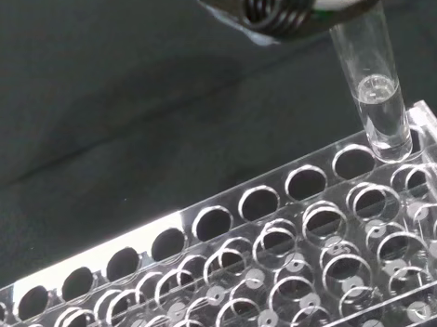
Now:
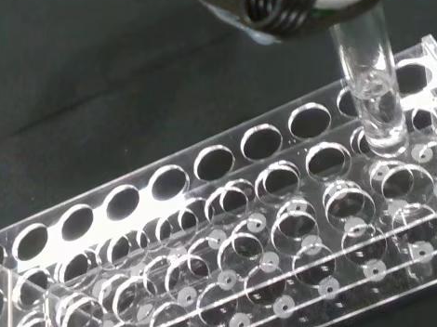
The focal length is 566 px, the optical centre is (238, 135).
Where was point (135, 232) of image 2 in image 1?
[133, 293]
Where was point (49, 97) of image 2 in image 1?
[51, 144]
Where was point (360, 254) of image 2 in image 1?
[357, 313]
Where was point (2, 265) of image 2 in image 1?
[3, 322]
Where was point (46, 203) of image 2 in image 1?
[45, 254]
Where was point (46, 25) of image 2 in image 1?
[49, 72]
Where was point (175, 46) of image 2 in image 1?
[175, 96]
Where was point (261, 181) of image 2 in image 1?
[259, 243]
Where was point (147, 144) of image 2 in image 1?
[147, 194]
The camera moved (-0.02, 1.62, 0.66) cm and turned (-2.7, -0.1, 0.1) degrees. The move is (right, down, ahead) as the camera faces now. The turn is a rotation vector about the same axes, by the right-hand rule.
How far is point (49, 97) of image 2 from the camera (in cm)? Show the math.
In image 1: (51, 144)
Lens distortion: small
Without the rotation = (51, 144) rotated by (2.7, 0.1, -0.1) degrees = (52, 118)
Parallax in y = 118 - 97 = 21 px
Pixels from centre = 118 - 135 = -17 px
Depth = (focal length × move down - pixels from centre × move ahead) / parallax = (566 × 1.62 - (-17) × 0.66) / 21 = (916.92 - (-11.22)) / 21 = 928.14 / 21 = 44.2 cm
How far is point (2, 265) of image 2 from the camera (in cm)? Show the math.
In image 1: (3, 322)
Lens distortion: small
Without the rotation = (3, 322) rotated by (2.7, 0.1, -0.1) degrees = (8, 293)
Parallax in y = 293 - 265 = 28 px
Pixels from centre = 293 - 135 = 158 px
Depth = (focal length × move down - pixels from centre × move ahead) / parallax = (566 × 1.62 - 158 × 0.66) / 28 = (916.92 - 104.28) / 28 = 812.64 / 28 = 29.0 cm
